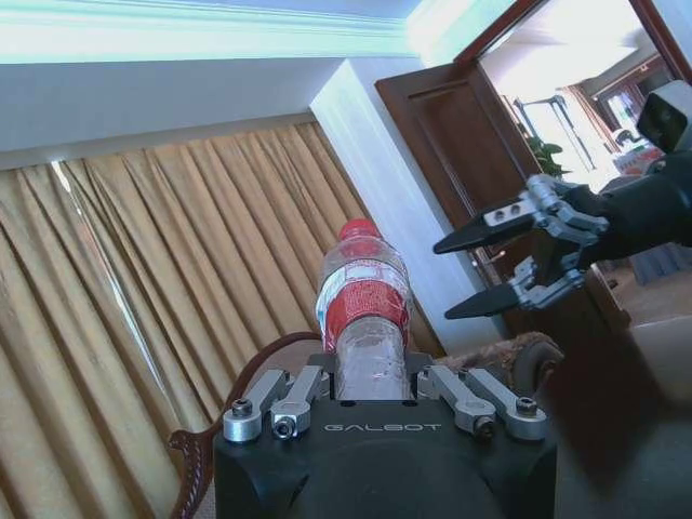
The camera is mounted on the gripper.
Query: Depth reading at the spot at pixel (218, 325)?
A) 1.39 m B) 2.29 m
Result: B
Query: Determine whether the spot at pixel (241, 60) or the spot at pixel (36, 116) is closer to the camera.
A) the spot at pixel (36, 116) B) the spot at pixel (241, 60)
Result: A
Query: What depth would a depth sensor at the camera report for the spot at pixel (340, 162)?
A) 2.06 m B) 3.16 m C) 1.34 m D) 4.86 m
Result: B
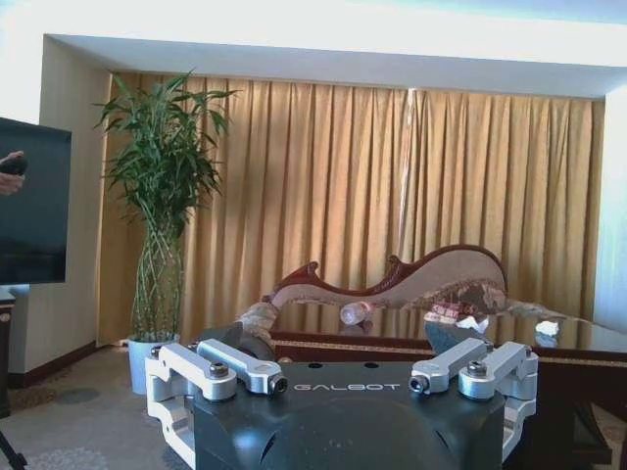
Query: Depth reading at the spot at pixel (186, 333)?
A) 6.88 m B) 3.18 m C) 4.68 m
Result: B
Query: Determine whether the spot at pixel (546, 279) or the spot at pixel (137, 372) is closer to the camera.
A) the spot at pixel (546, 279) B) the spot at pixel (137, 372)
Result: B
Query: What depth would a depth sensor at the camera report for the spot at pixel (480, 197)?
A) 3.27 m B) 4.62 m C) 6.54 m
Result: A
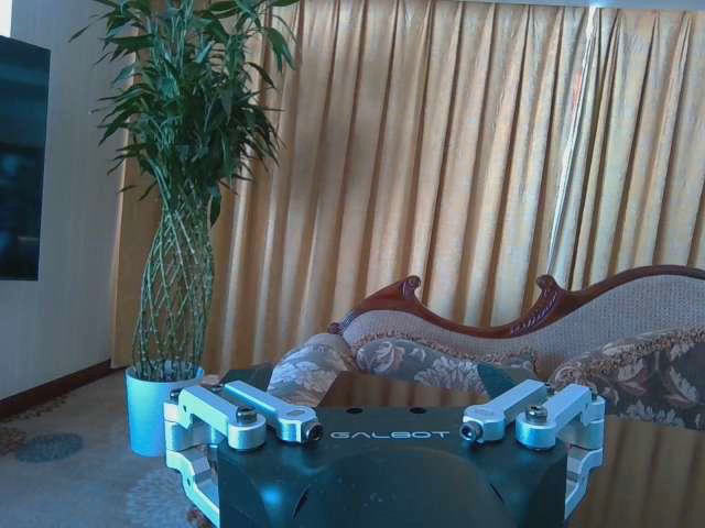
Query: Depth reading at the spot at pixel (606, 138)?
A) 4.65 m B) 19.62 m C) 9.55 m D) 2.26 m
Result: D
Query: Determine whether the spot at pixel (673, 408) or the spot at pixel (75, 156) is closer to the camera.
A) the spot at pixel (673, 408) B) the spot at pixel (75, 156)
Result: A
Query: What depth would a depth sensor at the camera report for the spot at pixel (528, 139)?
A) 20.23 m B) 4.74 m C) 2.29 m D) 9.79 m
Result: C
